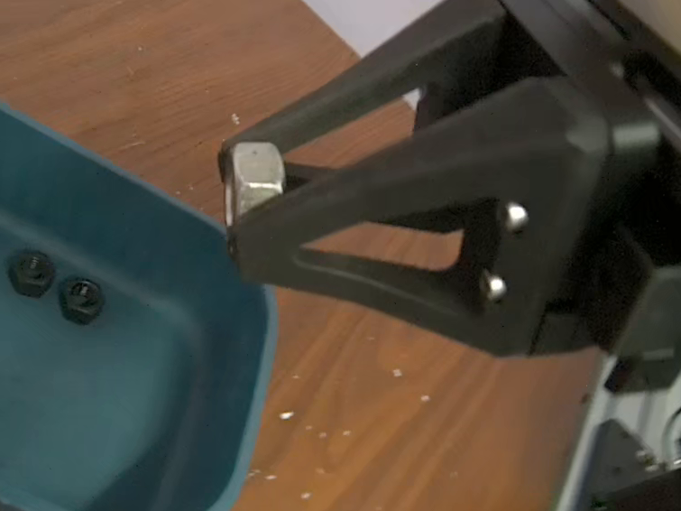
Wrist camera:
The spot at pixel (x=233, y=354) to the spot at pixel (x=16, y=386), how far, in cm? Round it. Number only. 11
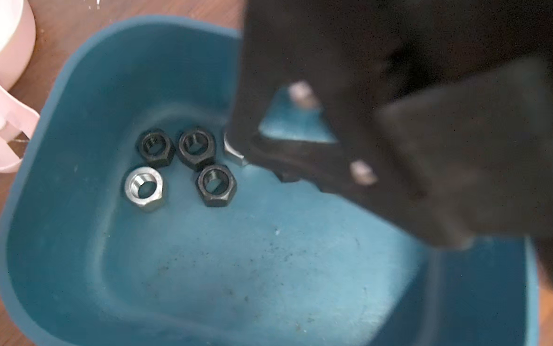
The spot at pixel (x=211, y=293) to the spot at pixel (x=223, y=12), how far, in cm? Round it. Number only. 21
